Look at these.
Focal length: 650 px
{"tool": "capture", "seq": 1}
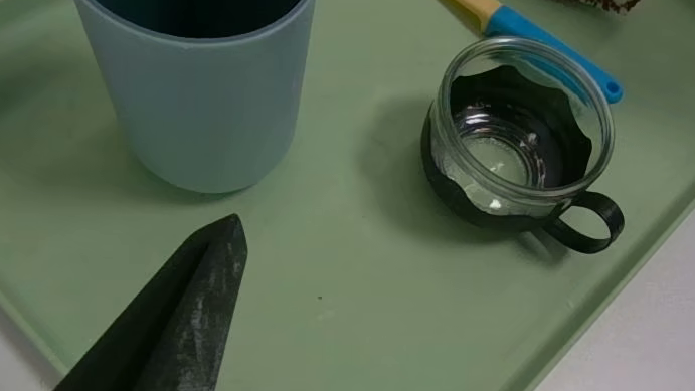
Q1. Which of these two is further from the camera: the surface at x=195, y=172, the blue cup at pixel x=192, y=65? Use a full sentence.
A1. Between the surface at x=195, y=172 and the blue cup at pixel x=192, y=65, the object deeper in the scene is the surface at x=195, y=172.

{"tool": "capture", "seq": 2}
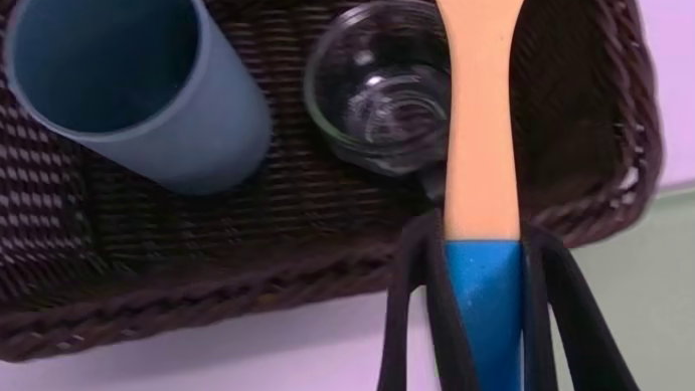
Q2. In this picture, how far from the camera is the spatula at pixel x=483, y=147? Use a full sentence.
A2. The distance between the lens and the spatula at pixel x=483, y=147 is 118 mm.

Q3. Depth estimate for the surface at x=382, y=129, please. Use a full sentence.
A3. The camera's distance to the surface at x=382, y=129 comes out to 335 mm.

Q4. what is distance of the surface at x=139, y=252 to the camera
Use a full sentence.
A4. The range from the camera to the surface at x=139, y=252 is 355 mm.

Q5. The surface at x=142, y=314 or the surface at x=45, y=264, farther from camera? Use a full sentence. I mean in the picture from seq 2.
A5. Of the surface at x=142, y=314 and the surface at x=45, y=264, the one with the larger depth is the surface at x=45, y=264.

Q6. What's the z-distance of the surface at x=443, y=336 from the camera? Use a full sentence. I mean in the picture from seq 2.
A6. Relative to the camera, the surface at x=443, y=336 sits at a depth of 97 mm.

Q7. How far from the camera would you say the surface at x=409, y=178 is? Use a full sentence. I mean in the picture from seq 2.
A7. The depth at the surface at x=409, y=178 is 333 mm.

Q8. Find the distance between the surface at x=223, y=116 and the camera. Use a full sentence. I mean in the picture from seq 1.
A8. Along the camera's viewing axis, the surface at x=223, y=116 is 220 mm out.

